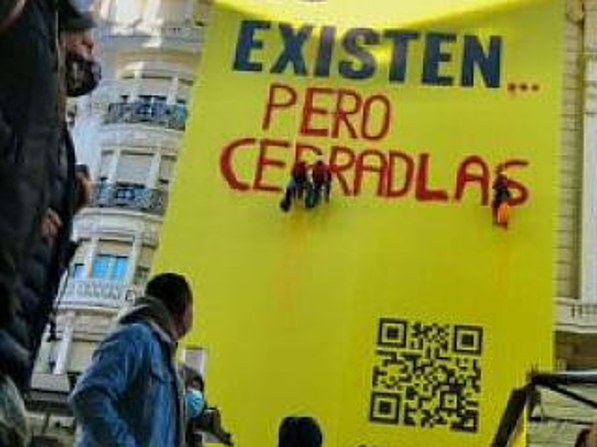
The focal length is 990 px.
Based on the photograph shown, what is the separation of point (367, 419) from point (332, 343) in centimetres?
120

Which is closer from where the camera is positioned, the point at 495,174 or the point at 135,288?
the point at 495,174

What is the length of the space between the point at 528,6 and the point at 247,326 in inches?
264

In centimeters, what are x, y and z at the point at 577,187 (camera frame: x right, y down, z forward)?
(528, -67, 1849)

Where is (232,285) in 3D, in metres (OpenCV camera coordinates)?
(-0.95, 0.90, 14.45)

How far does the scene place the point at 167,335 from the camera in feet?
9.73

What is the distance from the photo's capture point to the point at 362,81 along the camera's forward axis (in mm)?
15577

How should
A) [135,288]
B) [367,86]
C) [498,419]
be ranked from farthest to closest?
[135,288] > [367,86] > [498,419]

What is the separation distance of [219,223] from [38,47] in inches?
518

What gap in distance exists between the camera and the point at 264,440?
527 inches

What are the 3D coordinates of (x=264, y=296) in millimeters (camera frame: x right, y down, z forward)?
(-482, 1050, 14295)

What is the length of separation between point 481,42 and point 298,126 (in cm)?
320

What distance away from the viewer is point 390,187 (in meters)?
14.8

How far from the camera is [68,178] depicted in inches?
80.8

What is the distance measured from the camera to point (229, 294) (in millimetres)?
14389

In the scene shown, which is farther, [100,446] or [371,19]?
[371,19]

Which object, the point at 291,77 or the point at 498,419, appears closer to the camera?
the point at 498,419

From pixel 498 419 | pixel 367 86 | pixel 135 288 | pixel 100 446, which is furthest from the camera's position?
pixel 135 288

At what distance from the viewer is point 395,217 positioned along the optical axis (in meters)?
14.6

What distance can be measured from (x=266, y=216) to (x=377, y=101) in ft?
8.25

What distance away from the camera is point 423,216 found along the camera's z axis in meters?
14.5

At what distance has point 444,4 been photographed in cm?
1570

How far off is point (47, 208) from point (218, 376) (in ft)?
39.8
